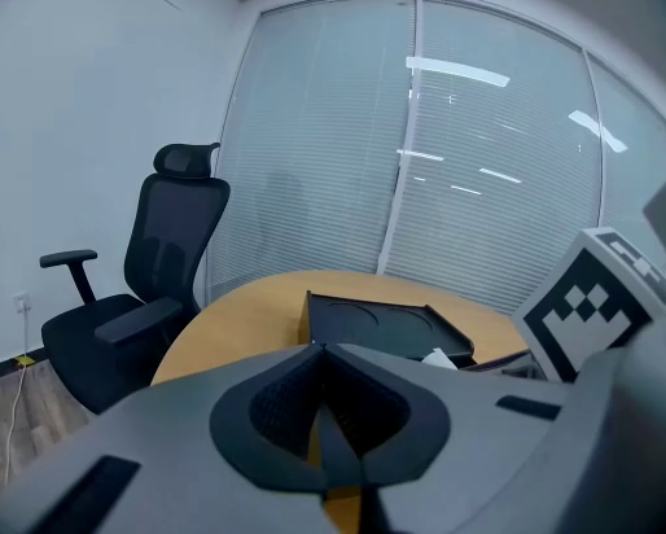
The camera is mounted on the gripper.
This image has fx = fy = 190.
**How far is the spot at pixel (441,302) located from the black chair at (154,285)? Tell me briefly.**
~1090 mm

